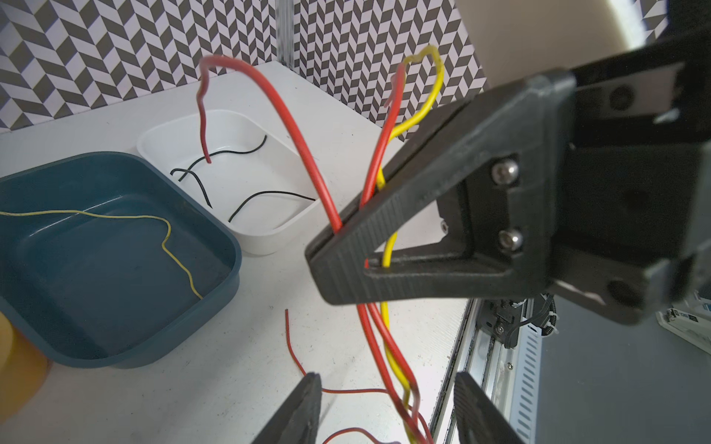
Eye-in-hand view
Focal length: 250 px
Prompt: Is the dark blue plastic tub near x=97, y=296 less than 27 cm away from the gripper tips or not?
Response: No

Prompt: Could you work out how far sideways the hand must move to line up with the white tray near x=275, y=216 (cm)? Roughly is fine.
Response: 18 cm to the left

Prompt: if the hand moves 66 cm straight ahead, does it still fall short of the white tray
Response: No

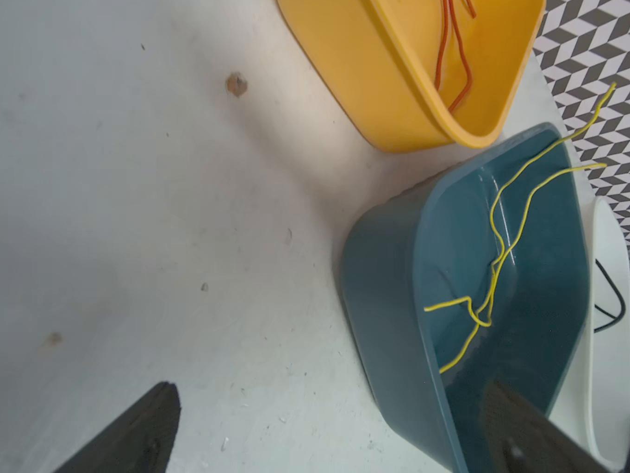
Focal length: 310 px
Prompt: Is the yellow tray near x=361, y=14 less than 31 cm away from the gripper tips or not?
Response: Yes

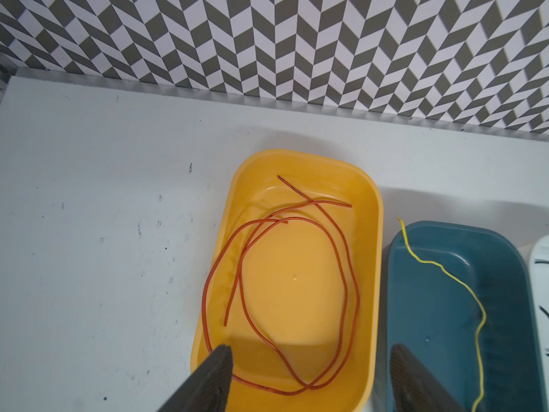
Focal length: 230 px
Prompt: Is the blue tray near x=430, y=319 less than 20 cm away from the gripper tips or not?
Response: No

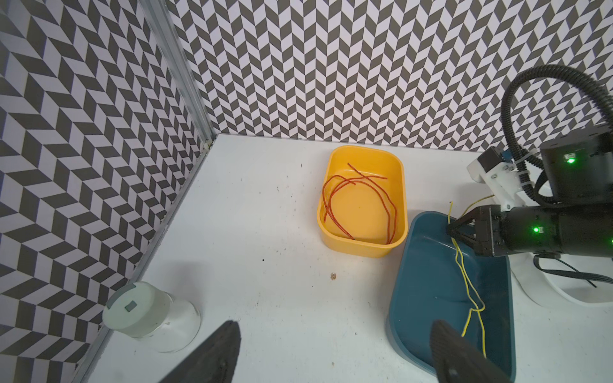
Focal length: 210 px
Prompt: Is the yellow tray near x=360, y=214 less than 20 cm away from the gripper tips or not?
Response: No

